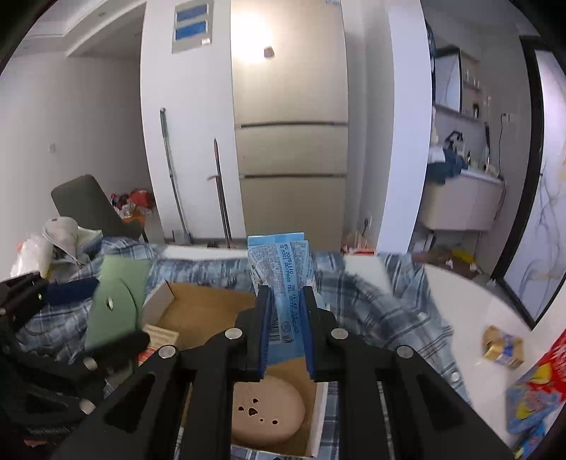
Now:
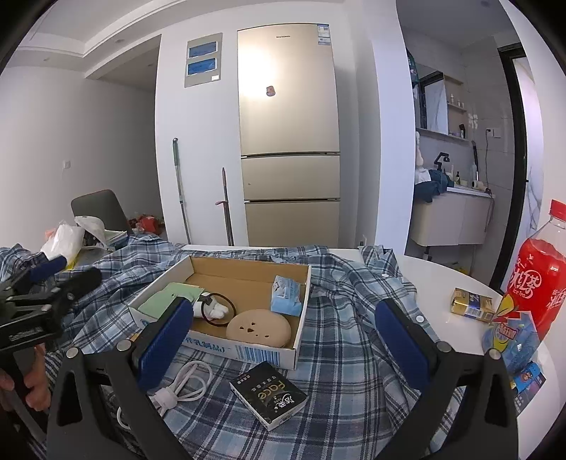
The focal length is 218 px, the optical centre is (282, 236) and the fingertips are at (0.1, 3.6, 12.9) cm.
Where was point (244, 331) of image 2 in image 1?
[245, 413]
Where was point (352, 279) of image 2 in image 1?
[386, 330]
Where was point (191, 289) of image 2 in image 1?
[169, 338]
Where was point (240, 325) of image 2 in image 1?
[239, 404]
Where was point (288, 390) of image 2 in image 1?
out of view
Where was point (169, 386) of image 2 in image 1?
out of view
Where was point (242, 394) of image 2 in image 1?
out of view
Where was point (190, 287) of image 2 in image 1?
[168, 334]
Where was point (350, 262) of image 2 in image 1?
[379, 297]
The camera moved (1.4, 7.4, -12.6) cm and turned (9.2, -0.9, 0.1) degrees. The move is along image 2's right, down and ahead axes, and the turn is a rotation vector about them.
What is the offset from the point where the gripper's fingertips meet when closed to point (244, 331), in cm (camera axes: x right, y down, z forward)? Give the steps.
Match in image 1: (245, 413)
Lens distortion: too large to triangulate
Depth ~ 25.3 cm
Right of the camera ~ -4.7 cm
Down from the camera ~ 12.0 cm
From the fingertips = (right, down, depth) - fingertips = (-4.7, 12.0, 25.3) - (0.1, 3.6, 12.9) = (-4.8, 8.4, 12.4) cm
Between the fingers? no
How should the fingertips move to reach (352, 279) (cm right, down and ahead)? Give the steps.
Match in image 1: (386, 330)
Lens distortion: too large to triangulate
Depth ~ 31.5 cm
Right of the camera ~ 10.7 cm
Down from the camera ~ 6.6 cm
From the fingertips = (right, down, depth) - fingertips = (10.7, 6.6, 31.5) - (0.1, 3.6, 12.9) = (10.6, 3.0, 18.6) cm
Between the fingers? no
